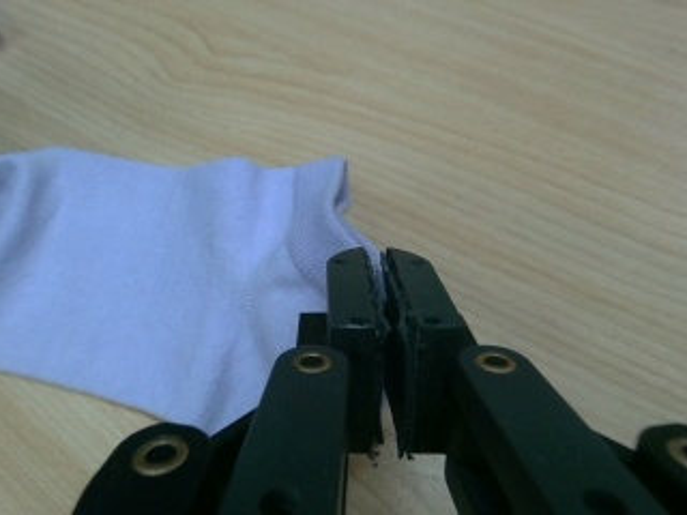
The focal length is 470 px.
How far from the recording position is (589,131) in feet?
0.62

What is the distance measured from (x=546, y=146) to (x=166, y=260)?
0.493 ft

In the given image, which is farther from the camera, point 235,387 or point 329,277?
point 235,387

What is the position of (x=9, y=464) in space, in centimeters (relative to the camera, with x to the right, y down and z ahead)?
(-9.4, 5.8, 12.8)

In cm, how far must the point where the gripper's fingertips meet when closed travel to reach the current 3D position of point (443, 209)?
7.0

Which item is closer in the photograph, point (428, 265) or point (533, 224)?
point (428, 265)

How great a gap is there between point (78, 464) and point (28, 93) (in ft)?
0.58

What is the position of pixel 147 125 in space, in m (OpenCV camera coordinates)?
(-0.085, -0.057, 0.201)

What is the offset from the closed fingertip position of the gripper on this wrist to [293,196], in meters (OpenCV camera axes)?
(-0.024, -0.027, 0.045)

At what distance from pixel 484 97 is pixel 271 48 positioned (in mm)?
105

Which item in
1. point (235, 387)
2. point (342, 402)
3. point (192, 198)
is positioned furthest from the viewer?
point (192, 198)

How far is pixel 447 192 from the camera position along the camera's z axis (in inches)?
6.92

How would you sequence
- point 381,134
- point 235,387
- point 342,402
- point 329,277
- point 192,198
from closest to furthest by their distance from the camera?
1. point 342,402
2. point 329,277
3. point 235,387
4. point 192,198
5. point 381,134

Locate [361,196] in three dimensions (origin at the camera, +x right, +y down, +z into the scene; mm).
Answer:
(7, -23, 176)

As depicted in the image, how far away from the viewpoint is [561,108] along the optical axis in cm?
19.8

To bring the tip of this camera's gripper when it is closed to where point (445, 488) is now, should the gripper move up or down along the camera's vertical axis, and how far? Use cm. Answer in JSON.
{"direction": "down", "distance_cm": 5.4}

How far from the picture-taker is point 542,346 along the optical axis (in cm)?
14.2

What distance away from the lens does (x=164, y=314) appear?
0.458 feet

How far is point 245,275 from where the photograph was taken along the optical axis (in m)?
0.14

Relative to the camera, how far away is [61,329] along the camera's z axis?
0.14 metres

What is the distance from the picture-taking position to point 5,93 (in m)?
0.22

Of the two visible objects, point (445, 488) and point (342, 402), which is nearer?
point (342, 402)

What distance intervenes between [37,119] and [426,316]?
21.1 centimetres

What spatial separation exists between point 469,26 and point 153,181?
16.9 cm

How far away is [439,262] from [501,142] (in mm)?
64

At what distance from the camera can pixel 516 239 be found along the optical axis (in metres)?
0.16

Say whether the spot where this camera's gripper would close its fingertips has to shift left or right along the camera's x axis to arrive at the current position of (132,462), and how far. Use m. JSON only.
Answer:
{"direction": "left", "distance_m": 0.032}
